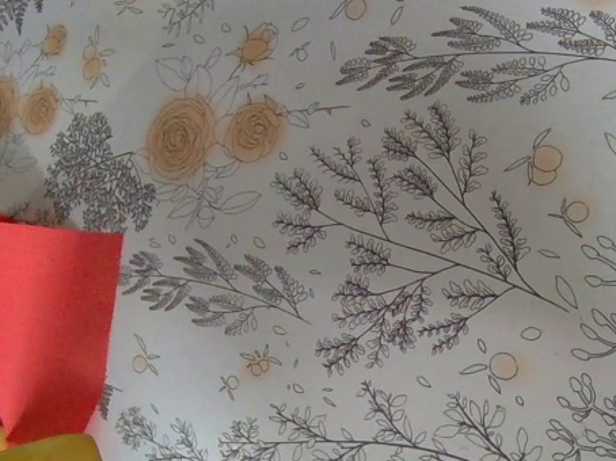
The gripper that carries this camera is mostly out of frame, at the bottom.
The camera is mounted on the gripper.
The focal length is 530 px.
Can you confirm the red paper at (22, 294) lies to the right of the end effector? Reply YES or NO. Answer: NO.
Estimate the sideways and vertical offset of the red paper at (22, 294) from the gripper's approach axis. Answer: Move 5.8 in to the left and 1.6 in down.
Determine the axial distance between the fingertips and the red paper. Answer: The red paper is 5.2 in ahead.
